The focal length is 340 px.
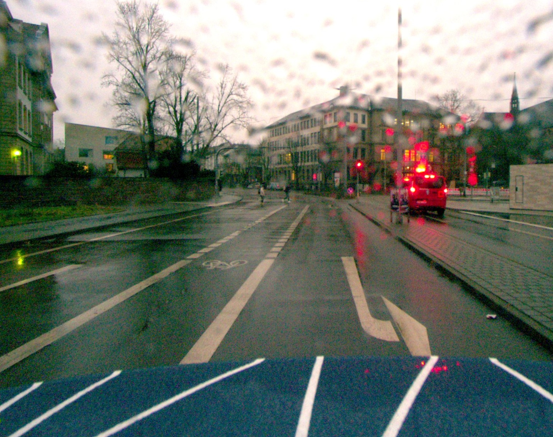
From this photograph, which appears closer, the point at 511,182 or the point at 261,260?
the point at 261,260

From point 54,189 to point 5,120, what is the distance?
13.8 metres

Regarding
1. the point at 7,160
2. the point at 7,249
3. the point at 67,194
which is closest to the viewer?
the point at 7,249

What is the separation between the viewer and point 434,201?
15475 millimetres

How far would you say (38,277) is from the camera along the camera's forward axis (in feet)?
24.8

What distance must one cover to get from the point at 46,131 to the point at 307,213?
1862 inches

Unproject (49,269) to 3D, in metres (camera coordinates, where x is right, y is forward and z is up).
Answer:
(-4.79, 8.23, -1.05)

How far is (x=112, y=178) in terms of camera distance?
29013 millimetres

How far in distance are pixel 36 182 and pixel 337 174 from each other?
51999 millimetres

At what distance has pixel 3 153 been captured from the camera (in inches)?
1349

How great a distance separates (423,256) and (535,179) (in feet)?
55.2

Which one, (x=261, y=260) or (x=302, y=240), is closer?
(x=261, y=260)

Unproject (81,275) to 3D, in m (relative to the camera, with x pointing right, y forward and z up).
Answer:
(-3.78, 7.49, -1.09)

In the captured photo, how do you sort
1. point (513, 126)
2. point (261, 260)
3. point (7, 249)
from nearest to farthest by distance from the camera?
point (261, 260) → point (7, 249) → point (513, 126)

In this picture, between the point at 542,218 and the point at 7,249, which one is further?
the point at 542,218

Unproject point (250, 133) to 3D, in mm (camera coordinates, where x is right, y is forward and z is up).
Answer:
(-2492, 37943, 9557)

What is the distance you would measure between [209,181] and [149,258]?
32.8 meters

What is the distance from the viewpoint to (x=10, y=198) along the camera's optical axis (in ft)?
81.4

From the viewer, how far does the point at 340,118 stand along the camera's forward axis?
74361 millimetres

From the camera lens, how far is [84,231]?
14009 millimetres

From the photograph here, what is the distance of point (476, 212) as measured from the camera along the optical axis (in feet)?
60.0

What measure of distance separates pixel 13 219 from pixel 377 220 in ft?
51.7

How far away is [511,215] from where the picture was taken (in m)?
16.6
